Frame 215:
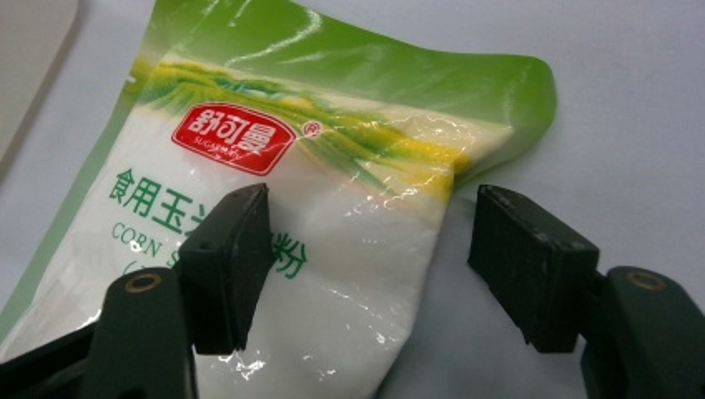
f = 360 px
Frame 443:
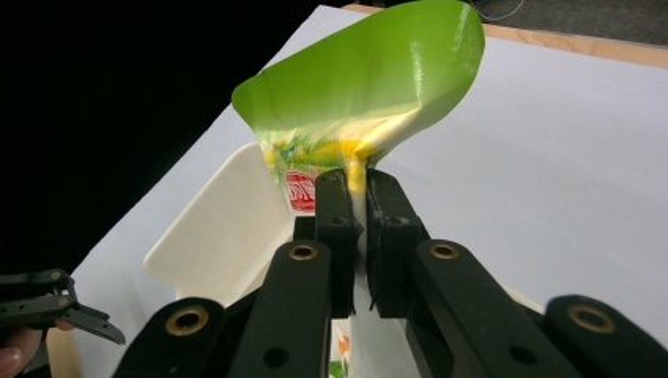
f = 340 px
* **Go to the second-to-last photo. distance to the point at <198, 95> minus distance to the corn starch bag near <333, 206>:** 3.3 centimeters
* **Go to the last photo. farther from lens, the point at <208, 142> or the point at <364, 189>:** the point at <208, 142>
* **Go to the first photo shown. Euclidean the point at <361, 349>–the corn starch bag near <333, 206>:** 3.8 centimeters
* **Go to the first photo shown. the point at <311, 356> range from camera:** 9.4 centimeters
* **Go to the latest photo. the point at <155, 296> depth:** 34.8 centimeters
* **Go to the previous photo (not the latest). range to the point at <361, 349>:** 9.3 centimeters
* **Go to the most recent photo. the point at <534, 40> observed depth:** 31.6 centimeters
